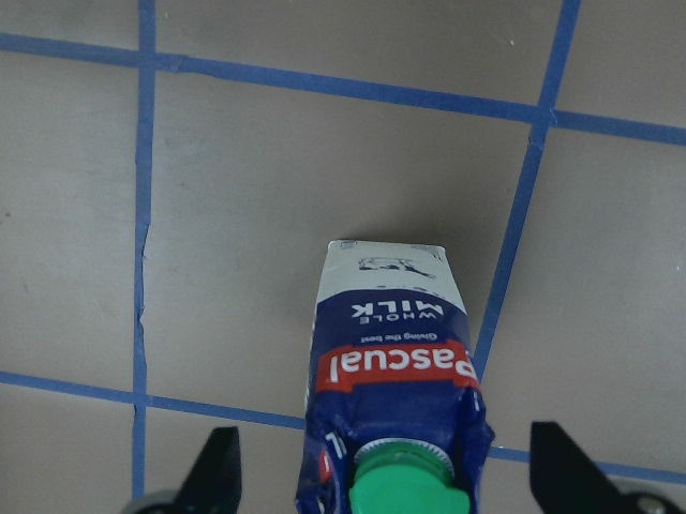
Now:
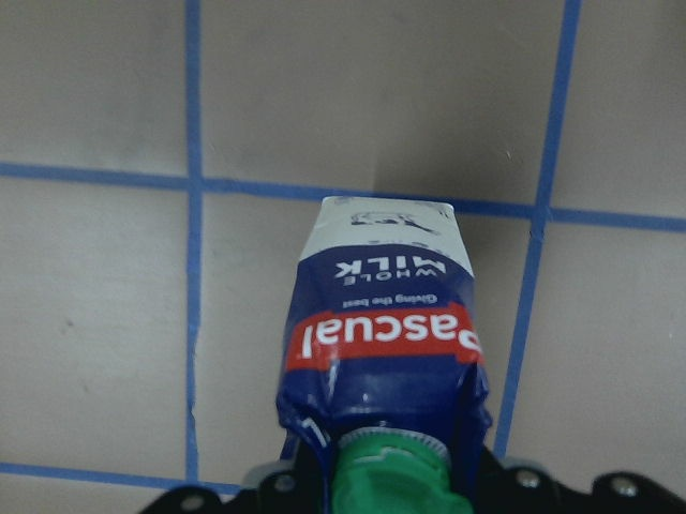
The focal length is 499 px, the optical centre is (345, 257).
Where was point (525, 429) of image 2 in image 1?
[501, 364]
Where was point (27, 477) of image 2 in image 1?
out of view
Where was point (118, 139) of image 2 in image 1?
[59, 0]
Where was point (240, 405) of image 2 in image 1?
[193, 317]
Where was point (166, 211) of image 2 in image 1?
[113, 89]
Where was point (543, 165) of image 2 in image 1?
[547, 60]
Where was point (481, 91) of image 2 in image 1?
out of view
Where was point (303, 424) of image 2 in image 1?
on the gripper
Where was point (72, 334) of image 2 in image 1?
[11, 226]
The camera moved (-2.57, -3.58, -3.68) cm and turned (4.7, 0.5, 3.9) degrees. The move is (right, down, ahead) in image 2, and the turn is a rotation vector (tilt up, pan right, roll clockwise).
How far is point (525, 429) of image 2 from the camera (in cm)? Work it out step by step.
In image 1: (501, 364)
Lens distortion: small
Without the rotation = (501, 364) rotated by (-4.7, -0.5, -3.9) degrees = (508, 396)
Shift in y = 396 − 429 = -33 px
Pixels from centre = 396 − 257 = 139 px
Depth = (focal length × move down − pixels from centre × move ahead) ÷ shift = (499 × (-3.58) − 139 × (-3.68)) ÷ (-33) = (-1786.42 − (-511.52)) ÷ (-33) = -1274.9 ÷ (-33) = 38.6 cm
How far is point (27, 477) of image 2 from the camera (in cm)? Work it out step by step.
In image 1: out of view, so can't triangulate
Depth ≈ 40.2 cm
